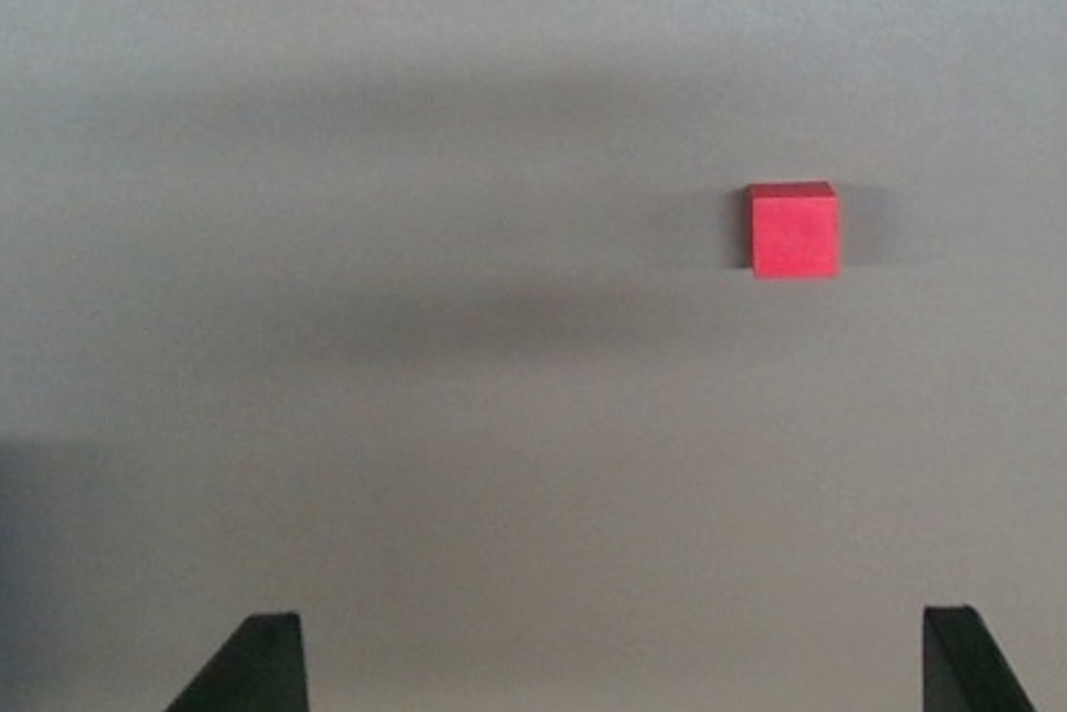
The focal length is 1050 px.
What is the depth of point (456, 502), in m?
0.508
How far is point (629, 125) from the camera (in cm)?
46.3
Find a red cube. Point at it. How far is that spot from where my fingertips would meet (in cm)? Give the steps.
Where the fingertips would meet: at (617, 629), depth ≈ 16.4 cm
Red cube: at (797, 223), depth ≈ 43.9 cm
Forward = object depth − fingertip depth = 43.9 − 16.4 = 27.5 cm
Right of the fingertips ≈ 5.7 cm
Down from the fingertips ≈ -7.0 cm
Total distance = √(forward² + right² + down²) = √(27.5² + 5.7² + (-7.0)²) = 28.9 cm
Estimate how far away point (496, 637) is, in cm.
52.5
